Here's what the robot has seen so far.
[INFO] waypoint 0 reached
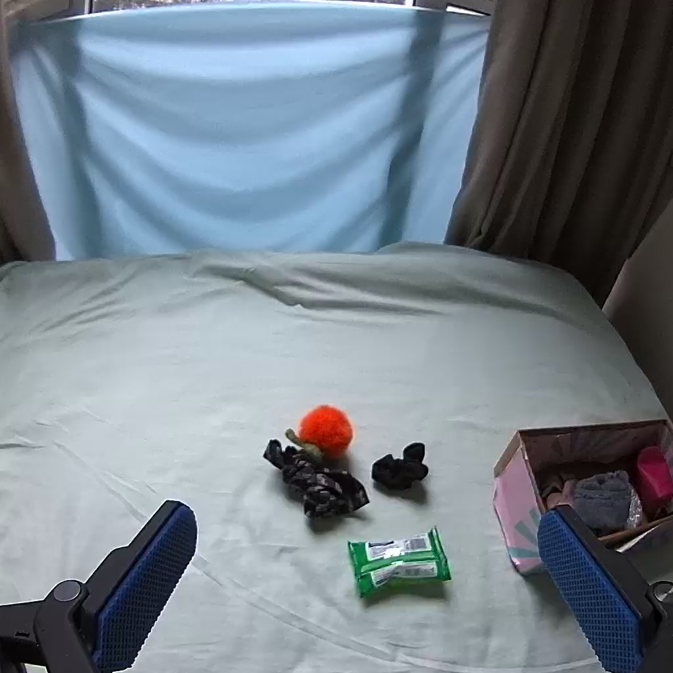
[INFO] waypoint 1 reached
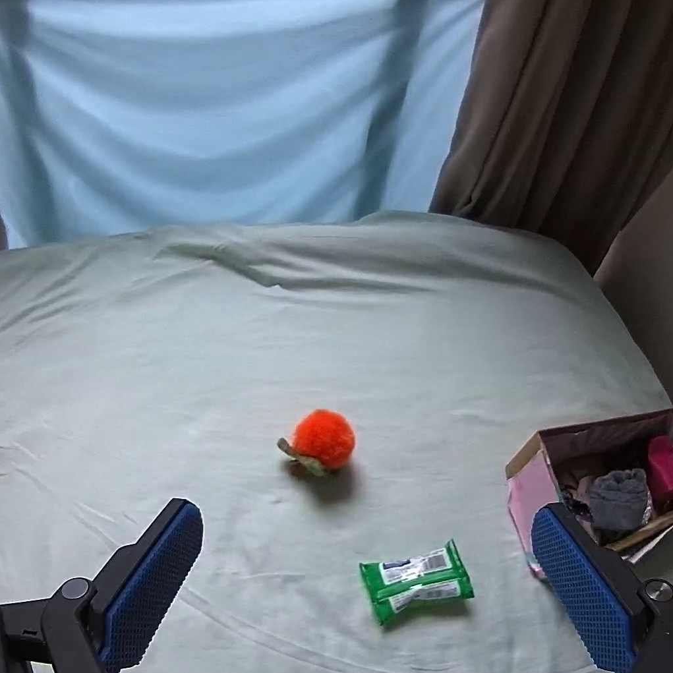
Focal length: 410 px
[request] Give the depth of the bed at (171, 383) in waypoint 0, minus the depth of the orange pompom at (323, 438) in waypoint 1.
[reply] 15.1 cm
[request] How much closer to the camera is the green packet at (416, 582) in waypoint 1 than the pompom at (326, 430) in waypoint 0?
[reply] 11.4 cm
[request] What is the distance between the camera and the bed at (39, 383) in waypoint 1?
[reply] 46.8 cm
